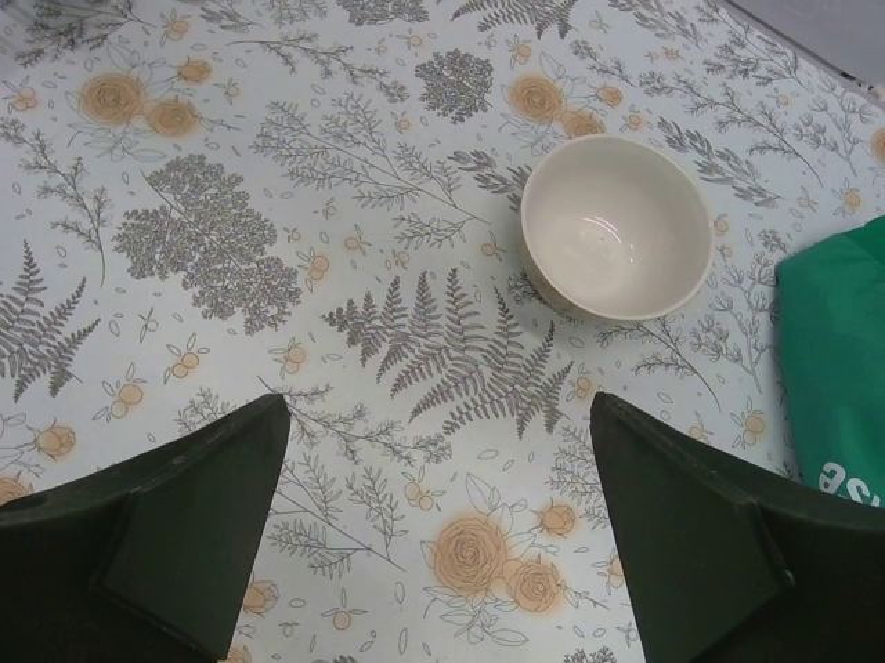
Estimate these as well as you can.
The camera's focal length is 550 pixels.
Scanning the photo from its right edge to its left, does the centre come before or after the painted flower seen at (112, 97)?
1: after 2: before
2
If you cut the photo in half but wanted to keep the painted flower seen at (112, 97), which half would you keep, left or right?
1: left 2: right
1
